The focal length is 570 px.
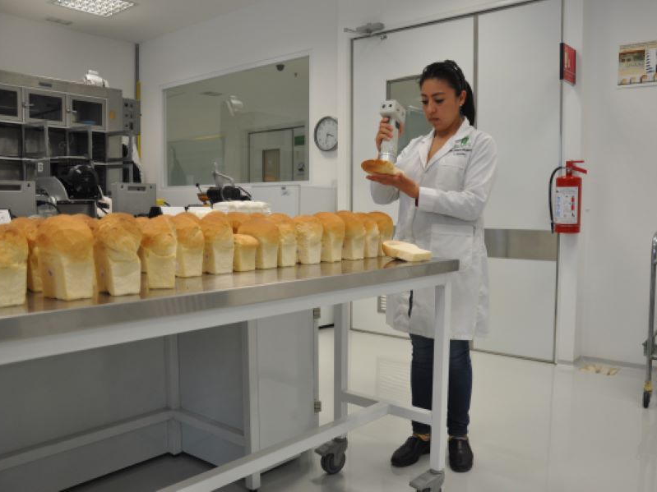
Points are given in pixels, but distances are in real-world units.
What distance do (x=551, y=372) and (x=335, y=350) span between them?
1.94m

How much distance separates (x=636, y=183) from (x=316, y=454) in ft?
8.79

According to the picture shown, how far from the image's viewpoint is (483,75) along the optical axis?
13.1 feet

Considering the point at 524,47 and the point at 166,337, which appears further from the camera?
the point at 524,47

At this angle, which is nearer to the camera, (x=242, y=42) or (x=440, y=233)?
(x=440, y=233)

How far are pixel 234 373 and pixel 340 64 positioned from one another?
11.1ft

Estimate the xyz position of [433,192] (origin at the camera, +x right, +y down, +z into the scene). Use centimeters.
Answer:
(37, -19, 202)

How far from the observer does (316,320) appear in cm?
231

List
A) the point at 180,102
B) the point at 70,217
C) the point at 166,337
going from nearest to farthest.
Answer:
1. the point at 70,217
2. the point at 166,337
3. the point at 180,102

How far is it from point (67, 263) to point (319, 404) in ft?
4.80

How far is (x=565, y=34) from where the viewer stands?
143 inches

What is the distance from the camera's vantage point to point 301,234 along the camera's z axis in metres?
1.67

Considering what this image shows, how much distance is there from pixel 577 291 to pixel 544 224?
1.59 ft

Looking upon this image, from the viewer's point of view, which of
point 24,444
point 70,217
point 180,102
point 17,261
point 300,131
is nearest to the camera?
point 17,261

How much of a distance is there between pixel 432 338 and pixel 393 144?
0.76 metres

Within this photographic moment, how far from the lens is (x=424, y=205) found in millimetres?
2025

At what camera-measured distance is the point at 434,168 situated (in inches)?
88.7

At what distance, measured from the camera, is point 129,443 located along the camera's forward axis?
7.38 feet

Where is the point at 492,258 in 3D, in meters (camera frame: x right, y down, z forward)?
(1.17, 0.09, 4.03)

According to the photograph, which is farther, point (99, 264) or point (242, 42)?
point (242, 42)

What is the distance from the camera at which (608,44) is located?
11.9 feet

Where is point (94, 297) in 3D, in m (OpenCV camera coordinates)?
(-0.45, 0.10, 1.11)

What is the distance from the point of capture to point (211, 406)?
7.39 feet
